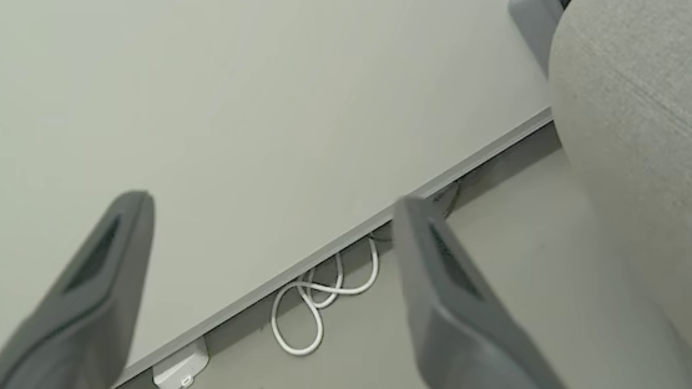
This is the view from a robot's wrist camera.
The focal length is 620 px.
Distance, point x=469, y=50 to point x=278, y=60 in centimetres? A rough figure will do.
23
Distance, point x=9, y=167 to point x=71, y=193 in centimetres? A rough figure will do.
8
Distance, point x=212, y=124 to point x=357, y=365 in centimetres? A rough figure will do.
36
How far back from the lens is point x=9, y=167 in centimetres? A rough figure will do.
75
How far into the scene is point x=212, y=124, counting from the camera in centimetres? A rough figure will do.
76
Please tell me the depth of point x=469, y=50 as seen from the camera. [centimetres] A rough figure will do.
76
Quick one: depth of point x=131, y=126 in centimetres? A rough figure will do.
74
